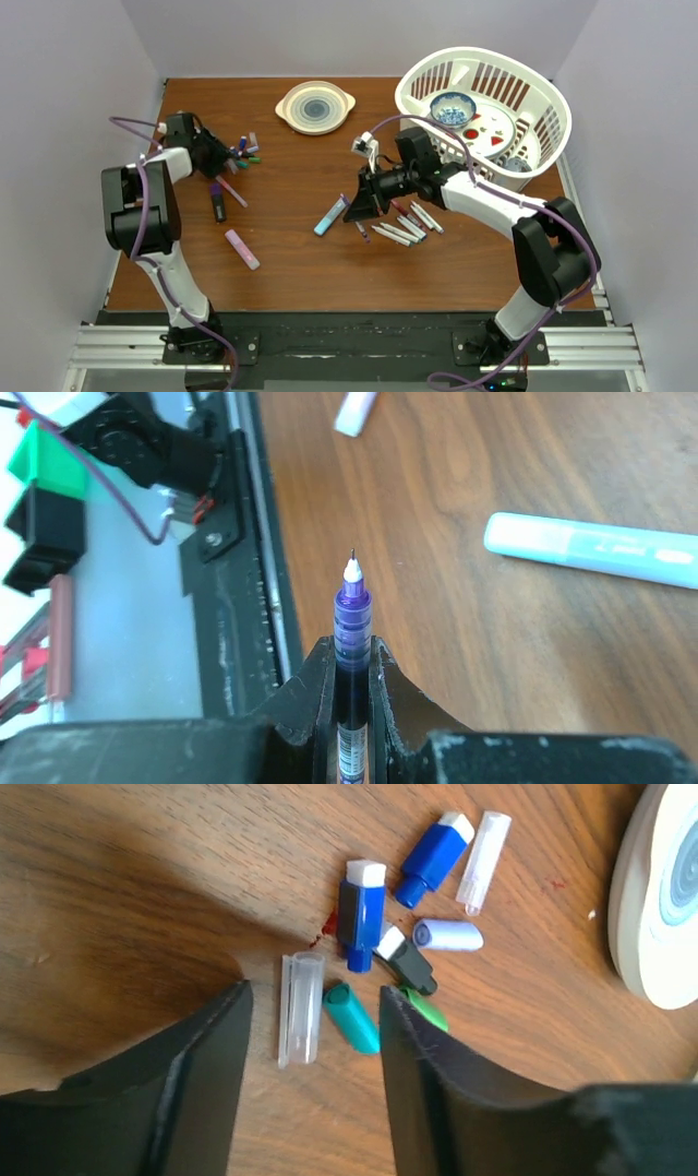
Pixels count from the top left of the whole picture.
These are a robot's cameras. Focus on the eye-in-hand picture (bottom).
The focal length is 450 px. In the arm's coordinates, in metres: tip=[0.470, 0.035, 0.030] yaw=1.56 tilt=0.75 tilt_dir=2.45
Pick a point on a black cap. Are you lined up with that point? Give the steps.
Black cap: pixel (407, 960)
Spot straight below the gripper: (303, 985)
Offset right in the picture ≈ 0.043 m
Offset up in the picture ≈ 0.002 m
Picture right, in the arm's axes = (cos(yaw), sin(yaw)) = (cos(1.56), sin(1.56)) = (0.011, 1.000)
Picture up, in the arm's axes = (-sin(yaw), cos(yaw)) = (-1.000, 0.011)
Move = offset right × picture right + offset up × picture up = 0.043 × (0.011, 1.000) + 0.002 × (-1.000, 0.011) = (-0.002, 0.043) m
New position = tip + move = (0.470, 0.035) + (-0.002, 0.043) = (0.468, 0.078) m
Length of the move = √((-0.002)² + 0.043²) = 0.043 m
Lined up (within 0.02 m)? 0.043 ≥ 0.02, so no
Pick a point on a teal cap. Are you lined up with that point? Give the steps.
Teal cap: pixel (352, 1016)
Spot straight below the gripper: (303, 985)
Offset right in the picture ≈ 0.020 m
Offset up in the picture ≈ -0.017 m
Picture right, in the arm's axes = (cos(yaw), sin(yaw)) = (cos(1.56), sin(1.56)) = (0.011, 1.000)
Picture up, in the arm's axes = (-sin(yaw), cos(yaw)) = (-1.000, 0.011)
Move = offset right × picture right + offset up × picture up = 0.020 × (0.011, 1.000) + (-0.017) × (-1.000, 0.011) = (0.017, 0.020) m
New position = tip + move = (0.470, 0.035) + (0.017, 0.020) = (0.487, 0.055) m
Length of the move = √(0.017² + 0.020²) = 0.026 m
Lined up (within 0.02 m)? 0.026 ≥ 0.02, so no
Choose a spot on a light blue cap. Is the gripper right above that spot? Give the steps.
Light blue cap: pixel (447, 937)
Spot straight below the gripper: (303, 985)
Offset right in the picture ≈ 0.065 m
Offset up in the picture ≈ 0.008 m
Picture right, in the arm's axes = (cos(yaw), sin(yaw)) = (cos(1.56), sin(1.56)) = (0.011, 1.000)
Picture up, in the arm's axes = (-sin(yaw), cos(yaw)) = (-1.000, 0.011)
Move = offset right × picture right + offset up × picture up = 0.065 × (0.011, 1.000) + 0.008 × (-1.000, 0.011) = (-0.007, 0.065) m
New position = tip + move = (0.470, 0.035) + (-0.007, 0.065) = (0.463, 0.100) m
Length of the move = √((-0.007)² + 0.065²) = 0.065 m
Lined up (within 0.02 m)? 0.065 ≥ 0.02, so no
